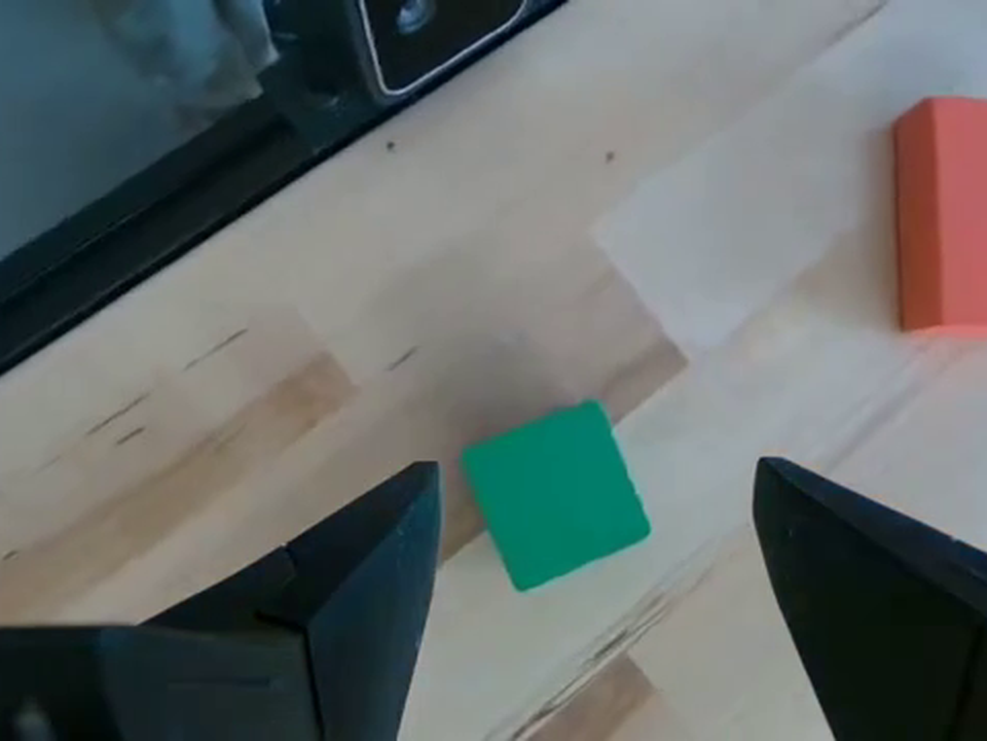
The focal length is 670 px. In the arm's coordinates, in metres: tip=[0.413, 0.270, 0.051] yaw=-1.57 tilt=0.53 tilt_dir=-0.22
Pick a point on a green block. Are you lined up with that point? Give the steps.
Green block: pixel (550, 476)
Where the gripper would land: (578, 486)
Gap right in the picture ≈ -0.006 m
Gap up in the picture ≈ 0.002 m
Picture right, in the arm's axes = (cos(yaw), sin(yaw)) = (cos(-1.57), sin(-1.57)) = (0.001, -1.000)
Picture up, in the arm's axes = (-sin(yaw), cos(yaw)) = (1.000, 0.001)
Move = gap right · picture right + gap up · picture up = -0.006 · (0.001, -1.000) + 0.002 · (1.000, 0.001) = (0.002, 0.006) m
Goal = tip + move = (0.413, 0.270) + (0.002, 0.006) = (0.415, 0.276) m
Length of the move = √(0.002² + 0.006²) = 0.006 m
Lined up (within 0.02 m)? 0.006 < 0.02, so yes
